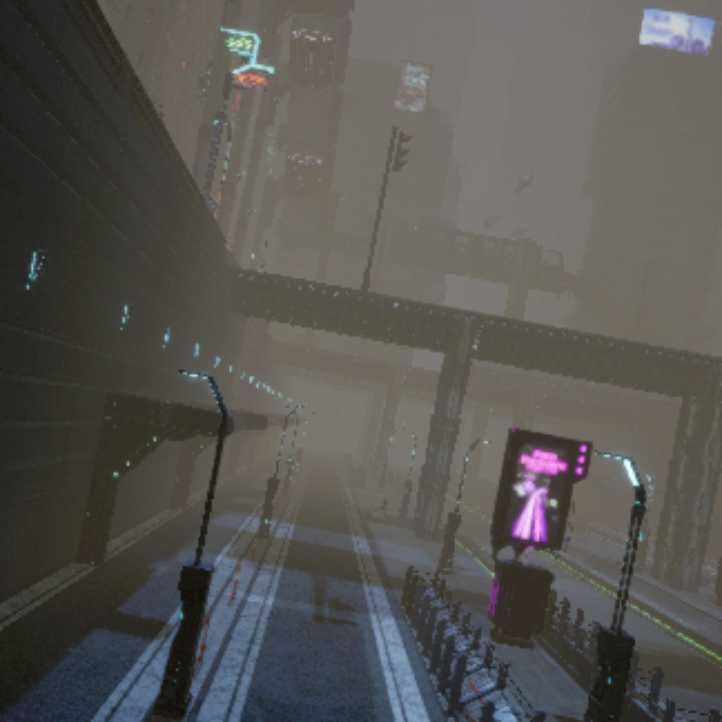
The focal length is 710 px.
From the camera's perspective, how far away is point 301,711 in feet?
41.0

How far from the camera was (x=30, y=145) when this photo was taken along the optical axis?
12920 mm

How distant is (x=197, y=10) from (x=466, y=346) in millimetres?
41707

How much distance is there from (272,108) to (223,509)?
45.2 m

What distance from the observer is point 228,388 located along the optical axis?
4633 cm

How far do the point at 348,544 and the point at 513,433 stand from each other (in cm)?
1330

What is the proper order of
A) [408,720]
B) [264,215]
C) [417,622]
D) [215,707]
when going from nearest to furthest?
[215,707] → [408,720] → [417,622] → [264,215]

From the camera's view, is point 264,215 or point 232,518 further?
point 264,215

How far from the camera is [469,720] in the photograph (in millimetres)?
13124

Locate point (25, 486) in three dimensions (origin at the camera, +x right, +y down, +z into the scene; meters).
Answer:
(-7.38, 2.78, 14.94)

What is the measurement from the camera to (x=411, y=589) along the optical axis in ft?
68.5

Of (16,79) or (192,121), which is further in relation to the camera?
(192,121)

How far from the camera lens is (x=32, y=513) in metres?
16.1

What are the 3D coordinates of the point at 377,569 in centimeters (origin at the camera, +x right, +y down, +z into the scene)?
(55, 810, 2712)

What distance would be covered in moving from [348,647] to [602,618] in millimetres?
19326

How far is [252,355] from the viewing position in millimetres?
53032

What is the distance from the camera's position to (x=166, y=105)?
58332 mm

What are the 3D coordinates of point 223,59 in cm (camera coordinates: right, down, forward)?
(-893, -1907, 4626)

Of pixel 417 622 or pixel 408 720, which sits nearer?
pixel 408 720

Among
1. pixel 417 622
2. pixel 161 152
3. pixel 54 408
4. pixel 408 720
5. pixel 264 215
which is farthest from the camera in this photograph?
pixel 264 215

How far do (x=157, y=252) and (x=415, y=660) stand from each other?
1421cm

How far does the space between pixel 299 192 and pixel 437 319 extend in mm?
43496

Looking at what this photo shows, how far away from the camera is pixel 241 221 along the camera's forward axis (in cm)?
6546
